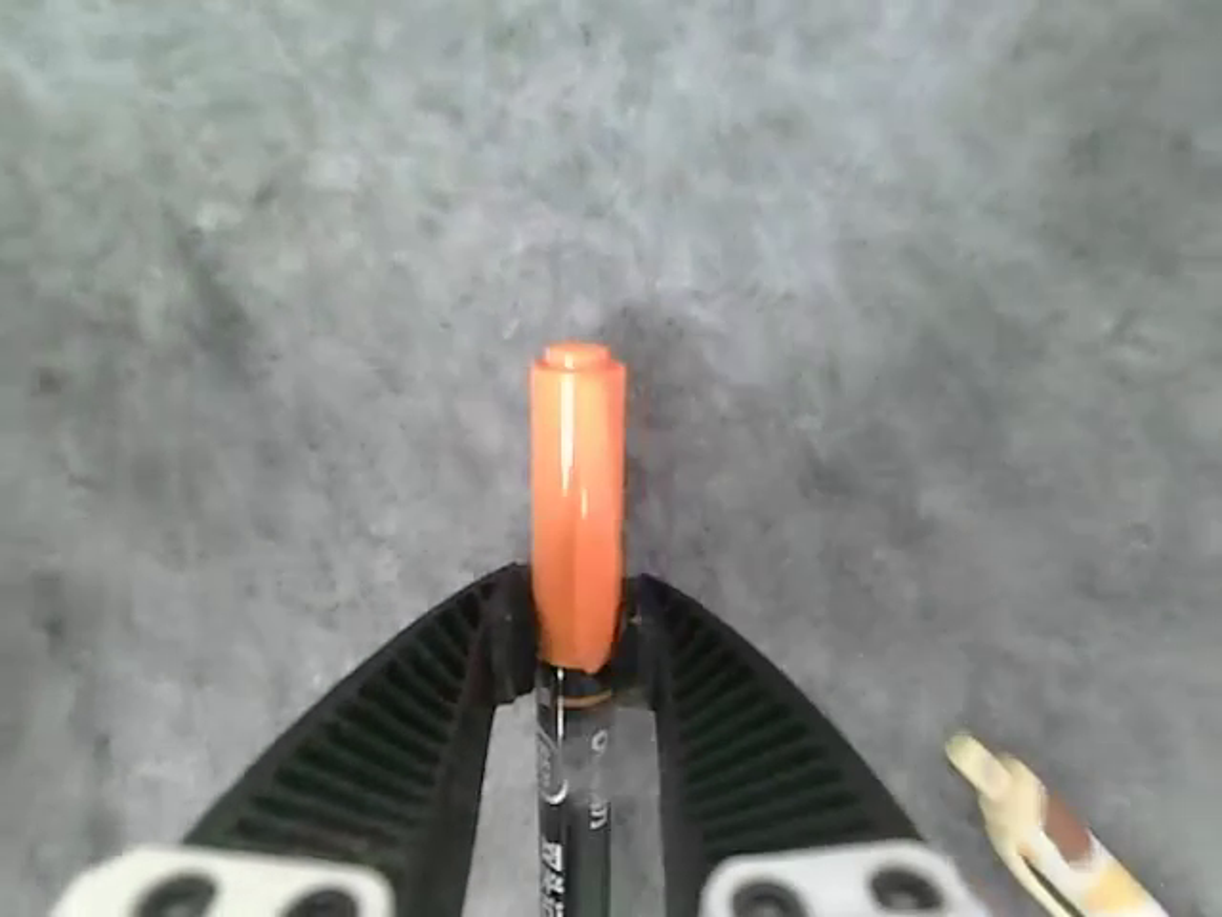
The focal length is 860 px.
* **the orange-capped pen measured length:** 43 millimeters
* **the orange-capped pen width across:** 12 millimeters
